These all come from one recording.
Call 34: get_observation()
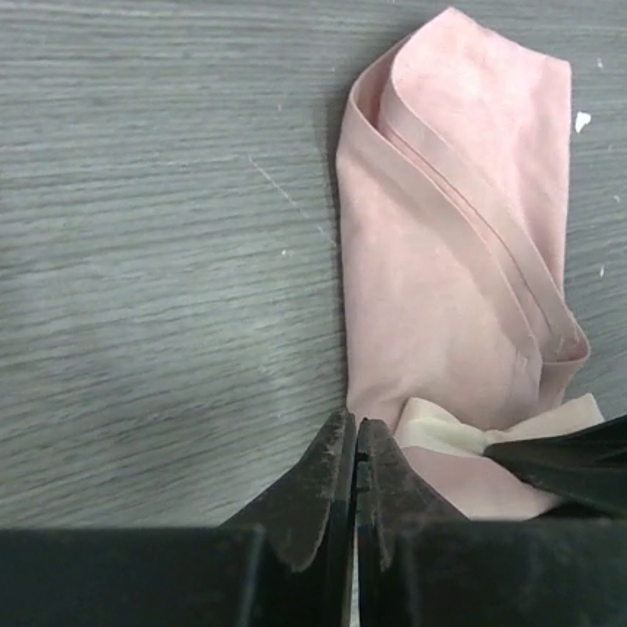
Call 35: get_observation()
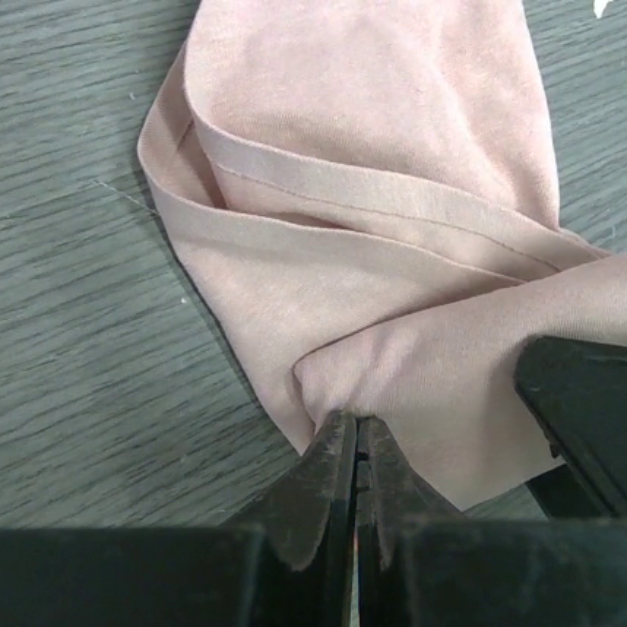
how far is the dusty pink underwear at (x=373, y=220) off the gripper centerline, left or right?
right: 0.5 centimeters
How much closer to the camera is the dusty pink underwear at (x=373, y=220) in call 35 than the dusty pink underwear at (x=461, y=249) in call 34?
7.9 centimeters
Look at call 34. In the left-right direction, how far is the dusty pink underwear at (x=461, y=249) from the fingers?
right: 3.6 centimeters
